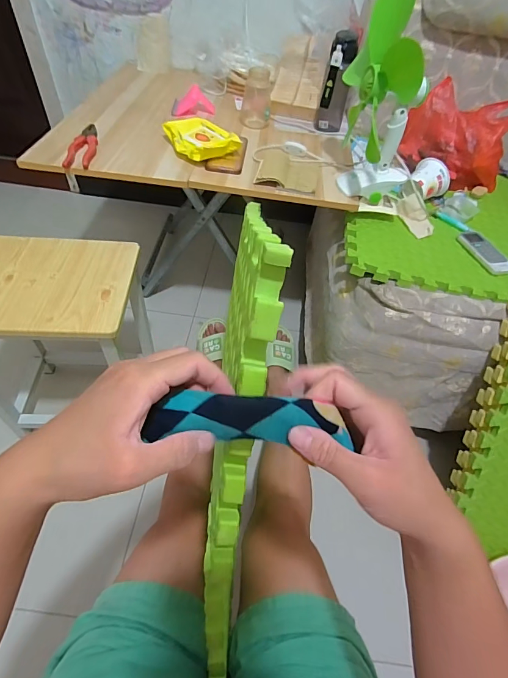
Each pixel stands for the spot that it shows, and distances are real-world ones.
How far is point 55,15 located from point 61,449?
1.530m

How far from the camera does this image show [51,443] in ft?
0.693

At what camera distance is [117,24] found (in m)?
1.163

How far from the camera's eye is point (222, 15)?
1.140m

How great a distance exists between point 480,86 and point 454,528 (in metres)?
1.211

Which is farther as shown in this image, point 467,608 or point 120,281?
point 120,281

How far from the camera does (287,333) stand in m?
1.057

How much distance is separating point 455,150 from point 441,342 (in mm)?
551

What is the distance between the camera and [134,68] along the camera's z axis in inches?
46.38

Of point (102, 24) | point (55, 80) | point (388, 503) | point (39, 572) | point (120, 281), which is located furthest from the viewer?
point (55, 80)

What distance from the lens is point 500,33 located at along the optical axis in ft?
2.936

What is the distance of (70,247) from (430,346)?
73.5cm

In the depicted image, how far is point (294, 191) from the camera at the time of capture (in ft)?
2.521

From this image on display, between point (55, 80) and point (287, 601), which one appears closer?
point (287, 601)

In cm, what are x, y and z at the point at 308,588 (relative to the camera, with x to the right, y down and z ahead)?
(7.8, 35.8, 53.5)

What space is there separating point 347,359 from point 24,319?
1.998ft

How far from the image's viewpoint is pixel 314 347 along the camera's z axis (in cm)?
102.3

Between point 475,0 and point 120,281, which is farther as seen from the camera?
point 475,0

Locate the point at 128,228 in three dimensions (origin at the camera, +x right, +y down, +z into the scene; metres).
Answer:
(-0.545, -0.478, 1.619)

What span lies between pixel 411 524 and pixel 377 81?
0.693 metres

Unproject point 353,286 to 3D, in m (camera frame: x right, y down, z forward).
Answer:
(0.211, -0.112, 0.794)

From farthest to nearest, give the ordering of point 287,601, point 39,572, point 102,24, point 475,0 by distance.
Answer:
1. point 102,24
2. point 475,0
3. point 39,572
4. point 287,601

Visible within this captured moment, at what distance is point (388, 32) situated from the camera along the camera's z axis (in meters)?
0.602
